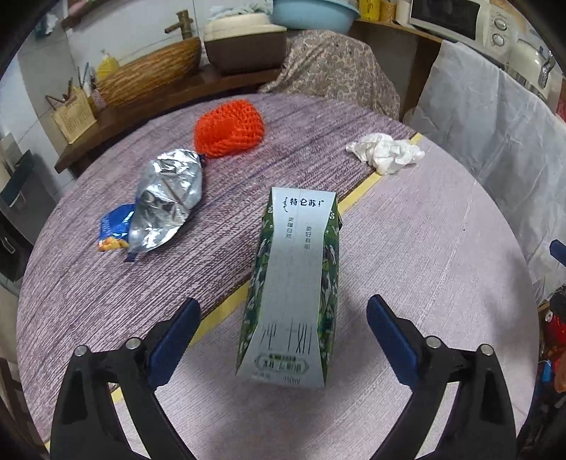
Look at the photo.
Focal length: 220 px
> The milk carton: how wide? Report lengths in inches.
Somewhere near 1.9 in.
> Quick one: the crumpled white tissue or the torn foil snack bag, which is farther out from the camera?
the crumpled white tissue
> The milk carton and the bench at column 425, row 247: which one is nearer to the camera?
The milk carton is closest.
